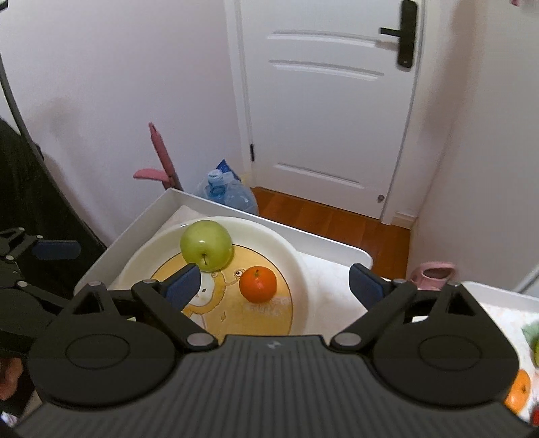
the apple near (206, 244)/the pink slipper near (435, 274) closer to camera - the apple
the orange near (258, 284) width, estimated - 3.6 cm
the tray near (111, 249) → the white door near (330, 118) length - 101.3 cm
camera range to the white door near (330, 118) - 103.9 cm
